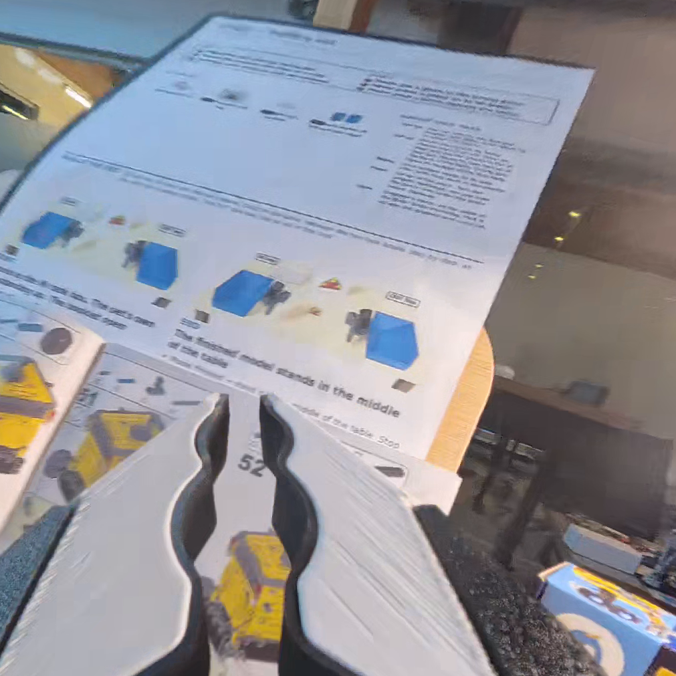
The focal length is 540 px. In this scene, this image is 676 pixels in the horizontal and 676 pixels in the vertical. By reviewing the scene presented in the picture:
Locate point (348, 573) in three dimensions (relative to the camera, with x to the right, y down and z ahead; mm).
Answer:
(2, 36, 77)

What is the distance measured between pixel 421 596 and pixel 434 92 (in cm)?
37.5

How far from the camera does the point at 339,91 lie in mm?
398

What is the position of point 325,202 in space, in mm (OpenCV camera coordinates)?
(-9, -68, 315)

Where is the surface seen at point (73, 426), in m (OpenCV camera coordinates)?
(-0.131, 0.043, 0.247)

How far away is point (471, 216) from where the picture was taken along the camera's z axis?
309mm

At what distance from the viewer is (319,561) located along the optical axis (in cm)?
7.9

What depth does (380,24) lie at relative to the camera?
3806 millimetres

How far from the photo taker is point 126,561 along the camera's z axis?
7.4 centimetres

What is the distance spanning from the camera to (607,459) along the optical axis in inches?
65.86

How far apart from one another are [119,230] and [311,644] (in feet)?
0.955

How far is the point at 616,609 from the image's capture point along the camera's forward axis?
31.0 cm

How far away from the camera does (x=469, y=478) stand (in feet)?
10.016

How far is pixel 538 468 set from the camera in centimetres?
177.5
